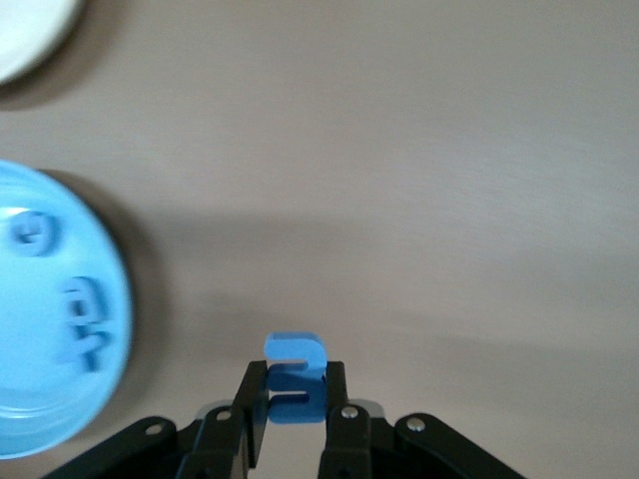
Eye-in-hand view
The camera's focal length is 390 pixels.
1. Is point [554, 90] nearer than 10 cm to the camera or not? Format: JSON
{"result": false}
2. Estimate depth: point [212, 105]. I need it in centimeters. Format: JSON
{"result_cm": 25}
3. Is point [596, 278] out past 20 cm from the camera? Format: JSON
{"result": true}
4. How far back from the lens is point [27, 338]? I need it in centimeters. Format: JSON
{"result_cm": 27}
5. Quick one: depth of point [593, 234]? I need it in centimeters. Format: JSON
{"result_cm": 24}
6. How far away from the viewer does point [618, 135] sit? I need it in centimeters. Format: JSON
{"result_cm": 23}
